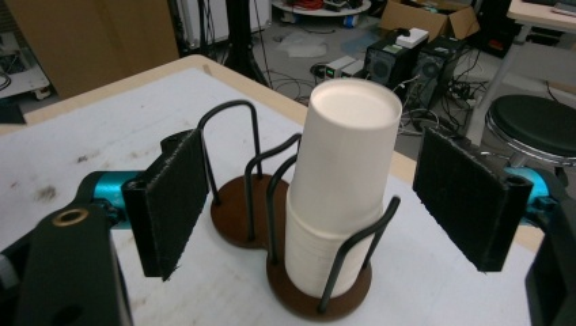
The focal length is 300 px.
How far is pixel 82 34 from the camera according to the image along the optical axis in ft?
5.053

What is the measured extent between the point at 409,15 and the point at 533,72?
1.171 meters

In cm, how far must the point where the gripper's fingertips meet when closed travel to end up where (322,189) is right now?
8.1

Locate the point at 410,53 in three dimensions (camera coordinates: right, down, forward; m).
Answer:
(0.636, -0.563, 1.517)

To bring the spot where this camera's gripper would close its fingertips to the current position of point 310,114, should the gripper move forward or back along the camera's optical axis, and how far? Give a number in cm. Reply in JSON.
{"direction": "forward", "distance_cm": 6.2}

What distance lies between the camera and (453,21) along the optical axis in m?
2.153

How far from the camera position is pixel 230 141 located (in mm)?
458

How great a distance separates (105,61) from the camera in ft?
5.470

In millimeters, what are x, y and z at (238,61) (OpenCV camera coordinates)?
(-246, -504, 1474)

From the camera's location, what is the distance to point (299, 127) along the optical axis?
0.493m

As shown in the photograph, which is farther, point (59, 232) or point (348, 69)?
point (348, 69)

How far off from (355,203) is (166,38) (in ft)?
6.536

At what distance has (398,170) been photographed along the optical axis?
43.1cm

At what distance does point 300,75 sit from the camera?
81.32 inches

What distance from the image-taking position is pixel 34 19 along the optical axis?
1.423 metres

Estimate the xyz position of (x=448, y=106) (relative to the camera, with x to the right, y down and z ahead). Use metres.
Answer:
(0.969, -0.337, 1.766)

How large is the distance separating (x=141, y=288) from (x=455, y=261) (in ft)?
1.076

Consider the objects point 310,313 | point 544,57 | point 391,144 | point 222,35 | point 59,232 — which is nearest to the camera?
point 59,232

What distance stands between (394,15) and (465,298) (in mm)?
2622

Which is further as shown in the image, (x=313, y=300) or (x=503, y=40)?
(x=503, y=40)

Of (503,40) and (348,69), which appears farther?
(503,40)

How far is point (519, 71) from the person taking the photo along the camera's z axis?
1466mm

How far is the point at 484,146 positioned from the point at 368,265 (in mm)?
1509

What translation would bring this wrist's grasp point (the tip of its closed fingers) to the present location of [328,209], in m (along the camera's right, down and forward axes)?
(0.018, 0.025, 0.085)

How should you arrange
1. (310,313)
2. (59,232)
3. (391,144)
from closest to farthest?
(59,232)
(391,144)
(310,313)

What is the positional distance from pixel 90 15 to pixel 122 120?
4.727 ft

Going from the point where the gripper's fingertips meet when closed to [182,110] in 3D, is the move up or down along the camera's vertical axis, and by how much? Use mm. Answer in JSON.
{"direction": "up", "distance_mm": 98}
